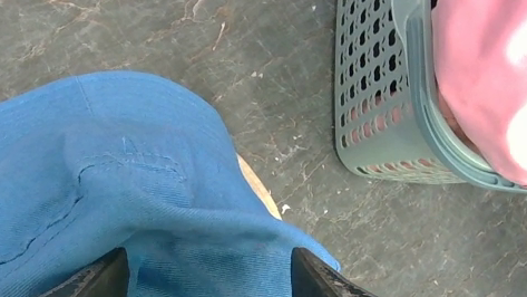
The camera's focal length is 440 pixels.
[request] Toward the pink hat at [498, 13]: does the blue hat at [91, 164] go closer to the camera or farther from the camera?
[reply] farther
[request] Given that the blue hat at [91, 164] won't move, must the pink hat at [498, 13] go left or right to reach it?
[reply] left
[request] Which way in the image, up or down, should the robot move the blue hat at [91, 164] to put it at the pink hat at [498, 13]?
[reply] up
